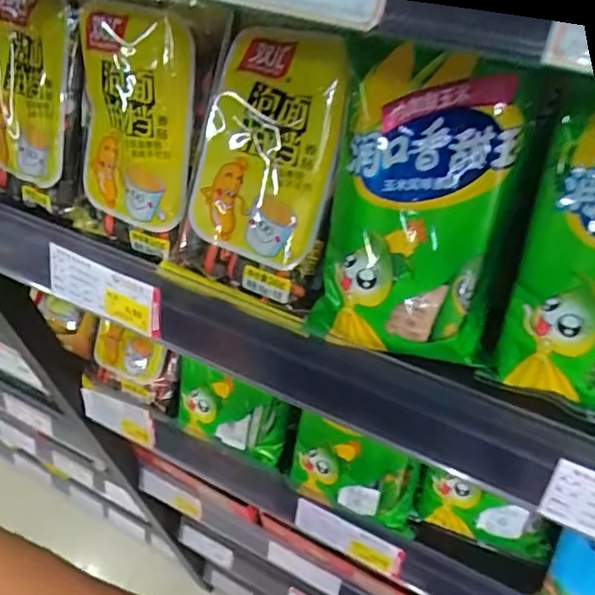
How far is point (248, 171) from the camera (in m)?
0.327
